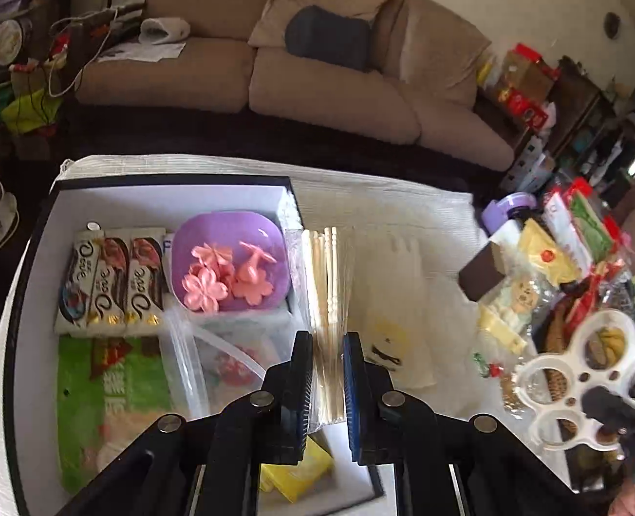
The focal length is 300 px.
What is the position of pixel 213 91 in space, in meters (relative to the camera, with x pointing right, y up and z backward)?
(-0.315, 0.502, -0.768)

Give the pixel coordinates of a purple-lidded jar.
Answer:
(508, 208)

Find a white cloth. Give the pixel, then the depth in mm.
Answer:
[401,223], 537 mm

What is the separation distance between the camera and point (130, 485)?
4.3cm

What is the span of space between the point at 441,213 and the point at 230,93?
0.695 m

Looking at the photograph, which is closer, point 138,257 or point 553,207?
point 138,257

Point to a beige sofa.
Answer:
(328, 71)

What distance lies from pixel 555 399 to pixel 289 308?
498mm

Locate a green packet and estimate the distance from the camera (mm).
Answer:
(108, 396), 227 mm

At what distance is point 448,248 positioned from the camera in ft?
1.771

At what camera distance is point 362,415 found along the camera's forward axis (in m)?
0.077

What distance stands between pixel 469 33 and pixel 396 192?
1382 millimetres

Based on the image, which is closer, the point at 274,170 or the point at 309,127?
the point at 274,170

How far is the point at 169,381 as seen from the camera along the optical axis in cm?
26.3

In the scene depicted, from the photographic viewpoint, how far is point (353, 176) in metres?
0.547

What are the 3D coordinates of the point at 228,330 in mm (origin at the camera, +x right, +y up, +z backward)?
(-92, -74, -296)

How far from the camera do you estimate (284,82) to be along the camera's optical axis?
84.2 cm

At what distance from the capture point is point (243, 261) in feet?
1.053

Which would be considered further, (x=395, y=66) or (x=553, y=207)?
(x=395, y=66)

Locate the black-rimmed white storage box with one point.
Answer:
[26, 290]

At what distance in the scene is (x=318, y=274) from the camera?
13.7 centimetres

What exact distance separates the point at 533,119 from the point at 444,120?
1.191 metres
